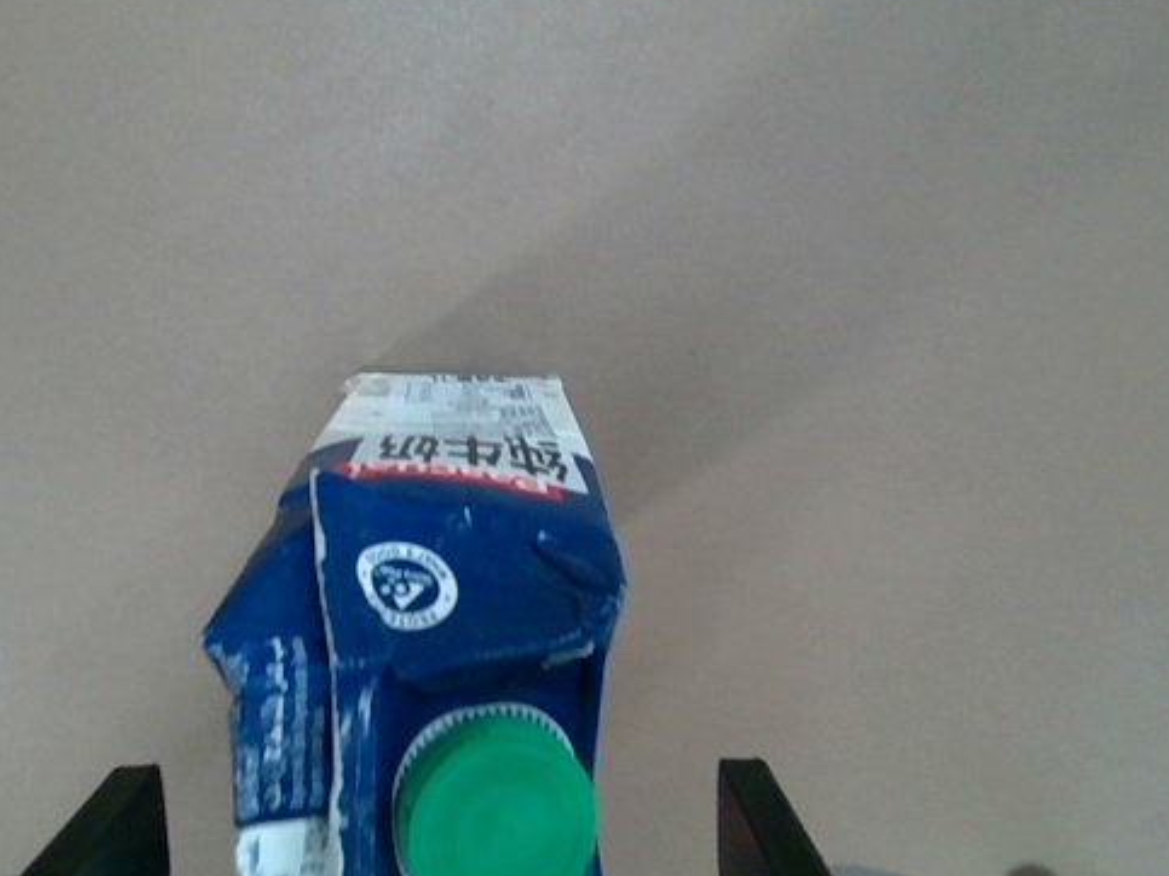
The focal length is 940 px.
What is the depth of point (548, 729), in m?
0.15
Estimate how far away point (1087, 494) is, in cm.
35.4
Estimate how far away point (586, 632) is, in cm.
15.6
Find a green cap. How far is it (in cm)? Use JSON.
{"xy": [494, 797], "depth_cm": 14.4}
